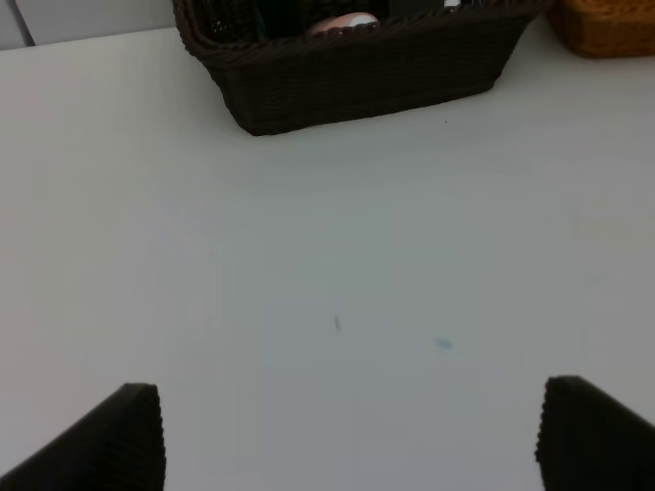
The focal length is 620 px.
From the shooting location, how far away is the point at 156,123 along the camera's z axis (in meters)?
0.527

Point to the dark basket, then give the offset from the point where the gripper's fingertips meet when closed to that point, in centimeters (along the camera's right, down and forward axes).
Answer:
(359, 76), offset (1.7, -16.3, 35.5)

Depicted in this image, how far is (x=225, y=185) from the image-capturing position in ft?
1.559

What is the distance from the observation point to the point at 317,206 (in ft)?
1.501

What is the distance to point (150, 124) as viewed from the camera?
1.726ft

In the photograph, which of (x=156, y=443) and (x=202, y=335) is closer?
(x=156, y=443)

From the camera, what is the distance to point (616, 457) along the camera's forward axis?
93 mm

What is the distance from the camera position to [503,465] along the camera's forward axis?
325mm

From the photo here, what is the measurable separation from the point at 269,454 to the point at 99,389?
0.358 ft

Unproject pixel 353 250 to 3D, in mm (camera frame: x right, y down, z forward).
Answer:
(14, 1, 428)

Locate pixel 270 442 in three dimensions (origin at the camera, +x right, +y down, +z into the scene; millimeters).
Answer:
(-34, 104, 336)

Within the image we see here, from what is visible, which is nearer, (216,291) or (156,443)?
(156,443)

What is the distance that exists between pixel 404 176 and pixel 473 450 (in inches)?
8.66

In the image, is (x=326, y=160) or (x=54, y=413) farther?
(x=326, y=160)

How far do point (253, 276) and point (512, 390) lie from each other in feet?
0.581

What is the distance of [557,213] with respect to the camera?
448 mm

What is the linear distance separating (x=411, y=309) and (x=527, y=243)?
0.329ft

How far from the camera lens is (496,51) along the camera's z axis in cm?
49.4
